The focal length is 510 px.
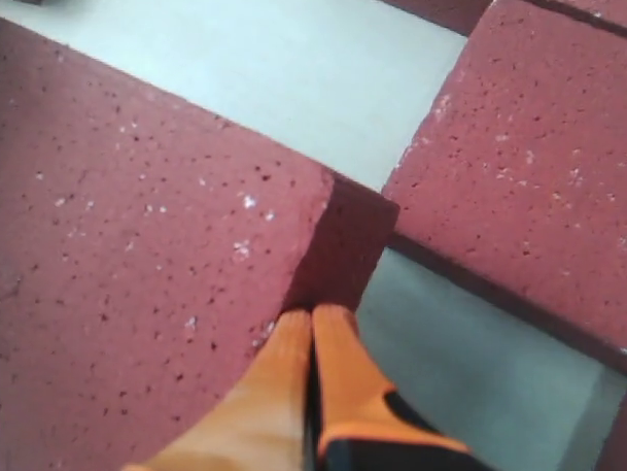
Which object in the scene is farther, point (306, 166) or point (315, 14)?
point (315, 14)

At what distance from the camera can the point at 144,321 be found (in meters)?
0.12

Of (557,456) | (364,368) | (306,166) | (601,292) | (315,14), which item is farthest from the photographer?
(315,14)

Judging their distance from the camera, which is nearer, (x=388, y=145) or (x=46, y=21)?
(x=388, y=145)

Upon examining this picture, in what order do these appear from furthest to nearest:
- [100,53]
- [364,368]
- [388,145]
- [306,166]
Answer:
[100,53]
[388,145]
[306,166]
[364,368]

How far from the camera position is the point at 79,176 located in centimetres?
13.4

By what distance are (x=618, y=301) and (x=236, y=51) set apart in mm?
234

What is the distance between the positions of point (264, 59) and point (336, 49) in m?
0.04

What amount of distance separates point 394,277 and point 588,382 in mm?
95

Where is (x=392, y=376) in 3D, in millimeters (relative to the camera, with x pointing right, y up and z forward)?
(37, -66, 243)

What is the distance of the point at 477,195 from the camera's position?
0.21m

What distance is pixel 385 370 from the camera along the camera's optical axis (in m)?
0.24

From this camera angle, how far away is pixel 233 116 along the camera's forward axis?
29.0 centimetres

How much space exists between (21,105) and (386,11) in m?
0.21

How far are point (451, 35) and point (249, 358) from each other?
0.756 ft

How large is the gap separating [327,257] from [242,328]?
26mm

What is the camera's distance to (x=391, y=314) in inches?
9.82

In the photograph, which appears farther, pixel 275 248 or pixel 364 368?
pixel 275 248

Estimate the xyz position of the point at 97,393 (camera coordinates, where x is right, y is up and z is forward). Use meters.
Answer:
(-0.052, -0.038, 0.126)

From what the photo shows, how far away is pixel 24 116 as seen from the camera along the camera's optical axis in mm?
142

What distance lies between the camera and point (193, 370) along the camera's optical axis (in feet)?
0.39

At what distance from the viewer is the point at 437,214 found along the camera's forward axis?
209 millimetres

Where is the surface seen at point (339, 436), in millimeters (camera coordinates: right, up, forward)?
(3, -27, 69)
